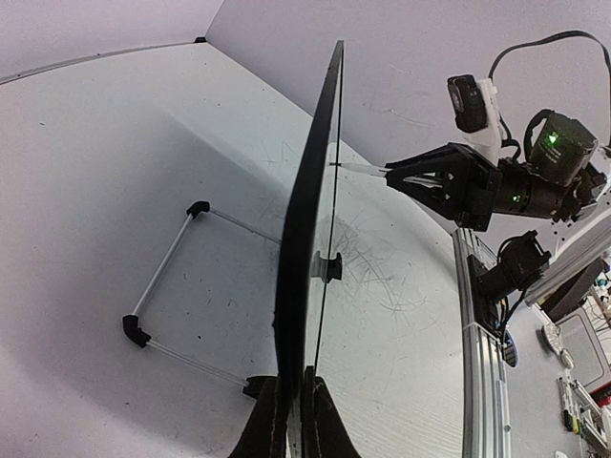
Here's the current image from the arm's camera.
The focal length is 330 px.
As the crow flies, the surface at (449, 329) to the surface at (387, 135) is 41.1 cm.
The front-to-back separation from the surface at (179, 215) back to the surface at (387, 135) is 35.1 cm.
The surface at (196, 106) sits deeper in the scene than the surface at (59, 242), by 22.8 cm.
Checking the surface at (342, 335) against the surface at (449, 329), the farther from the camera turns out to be the surface at (449, 329).
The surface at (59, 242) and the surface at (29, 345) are 8.9 cm apart.
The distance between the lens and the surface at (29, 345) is 15.4 cm.
